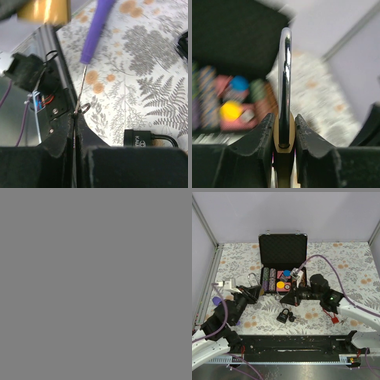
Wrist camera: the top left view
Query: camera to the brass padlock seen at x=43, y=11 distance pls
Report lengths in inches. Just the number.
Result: 5.6
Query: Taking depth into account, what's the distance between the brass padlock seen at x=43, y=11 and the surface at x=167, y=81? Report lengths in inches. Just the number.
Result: 11.3
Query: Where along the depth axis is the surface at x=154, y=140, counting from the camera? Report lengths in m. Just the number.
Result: 0.325
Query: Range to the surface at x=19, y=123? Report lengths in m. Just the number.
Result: 0.518
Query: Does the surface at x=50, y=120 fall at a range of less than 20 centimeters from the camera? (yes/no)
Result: No
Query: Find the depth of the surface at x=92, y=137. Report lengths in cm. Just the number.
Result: 9.1
